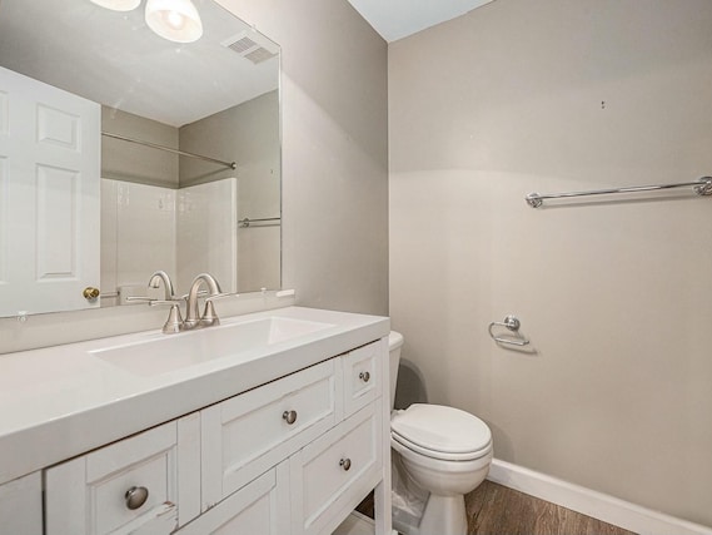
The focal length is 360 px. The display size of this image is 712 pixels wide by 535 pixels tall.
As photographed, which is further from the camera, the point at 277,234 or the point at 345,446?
the point at 277,234

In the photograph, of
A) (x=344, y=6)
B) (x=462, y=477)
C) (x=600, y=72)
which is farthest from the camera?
(x=344, y=6)

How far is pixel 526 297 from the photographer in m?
1.65

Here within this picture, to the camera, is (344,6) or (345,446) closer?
(345,446)

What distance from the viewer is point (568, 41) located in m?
1.54

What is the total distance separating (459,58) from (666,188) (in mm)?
1128

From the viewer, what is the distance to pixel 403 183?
2.04 m

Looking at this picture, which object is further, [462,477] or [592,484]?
[592,484]

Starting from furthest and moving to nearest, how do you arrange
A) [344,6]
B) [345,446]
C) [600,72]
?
[344,6], [600,72], [345,446]

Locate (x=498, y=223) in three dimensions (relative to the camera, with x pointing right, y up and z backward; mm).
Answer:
(698, 213, -1720)

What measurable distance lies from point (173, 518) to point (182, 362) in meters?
0.42

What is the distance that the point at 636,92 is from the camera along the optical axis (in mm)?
1394

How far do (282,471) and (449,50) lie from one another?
201cm

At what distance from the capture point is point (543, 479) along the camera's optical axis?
1599 mm

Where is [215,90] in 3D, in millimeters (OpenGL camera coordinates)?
(-482, 609, -1257)

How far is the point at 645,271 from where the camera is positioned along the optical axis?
139 centimetres

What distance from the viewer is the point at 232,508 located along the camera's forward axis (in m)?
0.70

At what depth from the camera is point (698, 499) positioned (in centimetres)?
130

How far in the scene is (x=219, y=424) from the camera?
68 centimetres

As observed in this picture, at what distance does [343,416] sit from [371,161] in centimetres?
137

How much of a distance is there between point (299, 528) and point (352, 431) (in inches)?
10.0

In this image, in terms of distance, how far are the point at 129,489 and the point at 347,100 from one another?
1677mm

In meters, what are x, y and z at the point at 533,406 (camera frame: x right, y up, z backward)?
(0.83, -0.65, -1.64)
